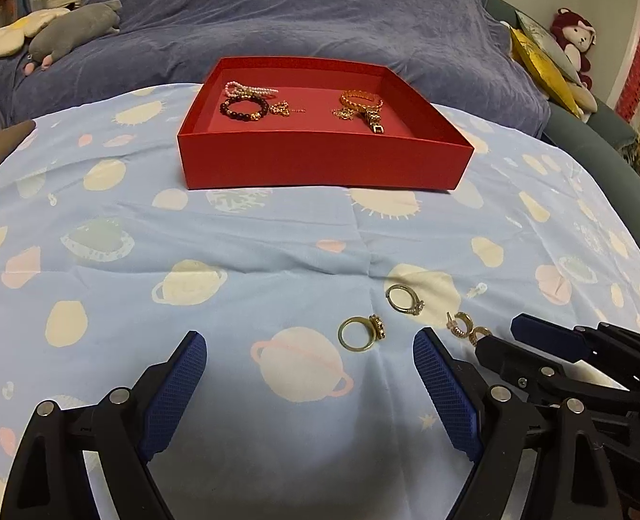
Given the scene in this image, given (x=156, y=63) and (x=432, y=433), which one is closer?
(x=432, y=433)

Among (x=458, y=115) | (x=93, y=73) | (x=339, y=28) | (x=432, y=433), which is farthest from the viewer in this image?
(x=339, y=28)

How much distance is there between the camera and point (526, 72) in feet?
3.012

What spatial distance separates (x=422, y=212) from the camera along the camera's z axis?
23.5 centimetres

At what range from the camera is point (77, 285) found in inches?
5.69

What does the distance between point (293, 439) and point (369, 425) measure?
1.49 inches

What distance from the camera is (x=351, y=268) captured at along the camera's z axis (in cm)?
18.3

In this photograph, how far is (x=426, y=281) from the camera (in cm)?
18.6

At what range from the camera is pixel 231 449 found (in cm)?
11.2

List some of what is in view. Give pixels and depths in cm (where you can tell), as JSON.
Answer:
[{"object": "blue sofa", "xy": [290, 13], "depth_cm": 82.2}, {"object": "red tray", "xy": [323, 165], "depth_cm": 21.7}, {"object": "clear stone", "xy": [404, 299]}, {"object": "red stone", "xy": [358, 332], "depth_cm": 16.0}]

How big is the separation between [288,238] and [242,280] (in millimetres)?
43

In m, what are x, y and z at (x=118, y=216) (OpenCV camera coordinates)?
(-0.152, -0.032, 0.183)

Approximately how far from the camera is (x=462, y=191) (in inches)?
10.57

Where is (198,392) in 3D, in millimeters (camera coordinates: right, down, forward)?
(-59, 65, 126)

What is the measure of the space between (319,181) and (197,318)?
0.462 feet

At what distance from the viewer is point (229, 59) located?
0.319 metres

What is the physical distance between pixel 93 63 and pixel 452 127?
0.984 metres

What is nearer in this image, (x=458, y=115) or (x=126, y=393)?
(x=126, y=393)
